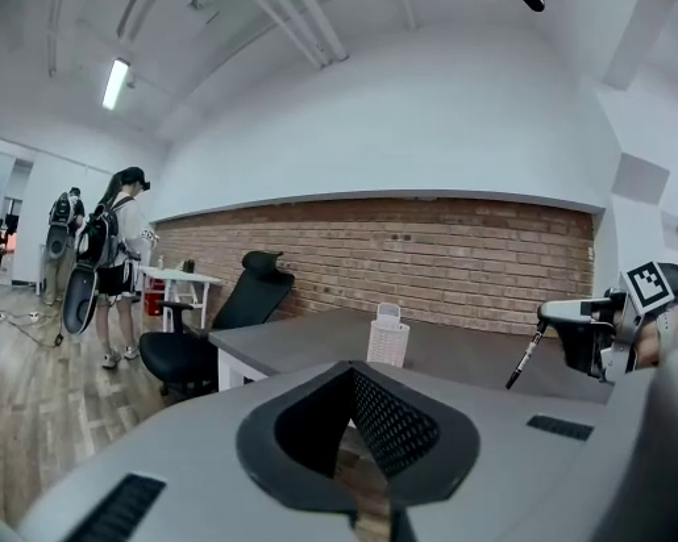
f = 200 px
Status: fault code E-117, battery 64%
Between pixel 184,349 and pixel 357,92, what's closest to the camera?
Answer: pixel 184,349
is pixel 507,258 nearer to camera compared to the pen holder at pixel 389,340
Answer: No.
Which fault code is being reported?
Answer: The reported fault code is E-117.
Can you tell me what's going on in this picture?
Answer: A wide-angle view of a workspace shows a gripper holding a pen-like object near a white basket-like container on a grey table, while two people wearing backpacks stand in the background.
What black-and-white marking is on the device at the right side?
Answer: A square, blocky code tag
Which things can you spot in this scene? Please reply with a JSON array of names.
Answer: ["office chair", "grey table", "white container", "pen-like object", "gripper", "people", "backpacks", "white desk", "brick wall", "ceiling light"]
Depth of pixel 216,263 from the viewer?
Answer: About 188.7 centimetres.
